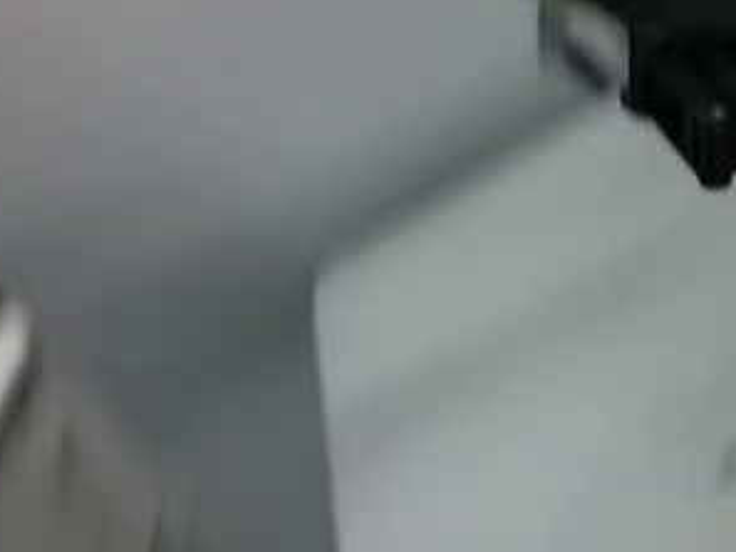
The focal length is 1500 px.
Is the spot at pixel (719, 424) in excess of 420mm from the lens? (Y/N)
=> Y
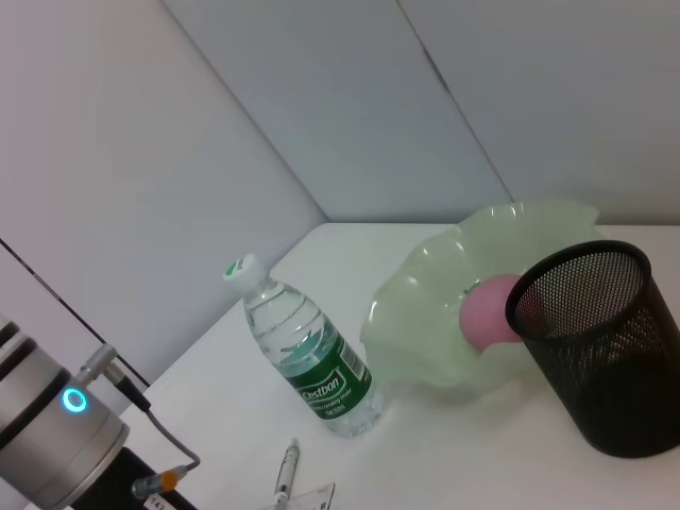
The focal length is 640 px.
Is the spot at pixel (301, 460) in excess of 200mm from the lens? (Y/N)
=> Y
